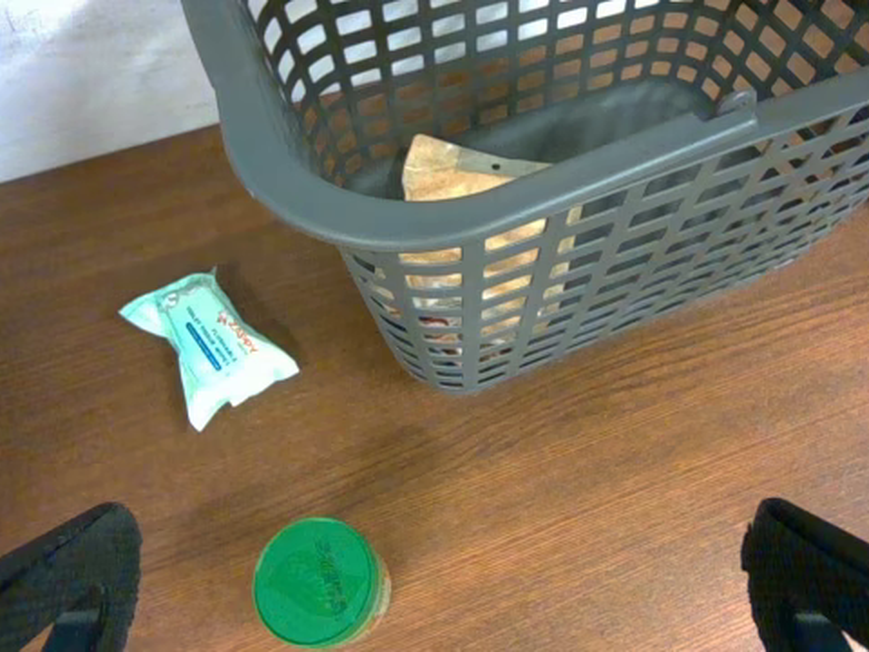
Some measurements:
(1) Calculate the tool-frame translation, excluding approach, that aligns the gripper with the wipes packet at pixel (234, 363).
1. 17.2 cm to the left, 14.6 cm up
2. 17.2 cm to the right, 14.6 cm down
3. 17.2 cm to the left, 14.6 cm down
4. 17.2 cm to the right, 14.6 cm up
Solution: 3. 17.2 cm to the left, 14.6 cm down
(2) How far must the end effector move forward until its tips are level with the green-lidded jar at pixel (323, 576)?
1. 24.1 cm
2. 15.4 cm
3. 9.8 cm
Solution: 2. 15.4 cm
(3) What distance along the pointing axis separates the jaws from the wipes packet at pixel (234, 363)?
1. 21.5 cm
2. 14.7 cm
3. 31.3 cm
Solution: 3. 31.3 cm
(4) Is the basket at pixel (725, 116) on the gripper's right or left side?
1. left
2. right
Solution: 2. right
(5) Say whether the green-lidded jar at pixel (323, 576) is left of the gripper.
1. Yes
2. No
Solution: 1. Yes
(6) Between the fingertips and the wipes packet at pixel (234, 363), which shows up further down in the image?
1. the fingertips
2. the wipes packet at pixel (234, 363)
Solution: 1. the fingertips
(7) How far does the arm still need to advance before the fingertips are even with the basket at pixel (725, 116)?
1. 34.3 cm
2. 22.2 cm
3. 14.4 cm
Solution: 3. 14.4 cm
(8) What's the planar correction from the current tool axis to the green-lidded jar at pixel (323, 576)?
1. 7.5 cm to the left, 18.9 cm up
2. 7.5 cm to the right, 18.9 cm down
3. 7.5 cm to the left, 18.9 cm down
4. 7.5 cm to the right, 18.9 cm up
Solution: 3. 7.5 cm to the left, 18.9 cm down
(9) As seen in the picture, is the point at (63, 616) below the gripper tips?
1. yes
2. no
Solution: 1. yes
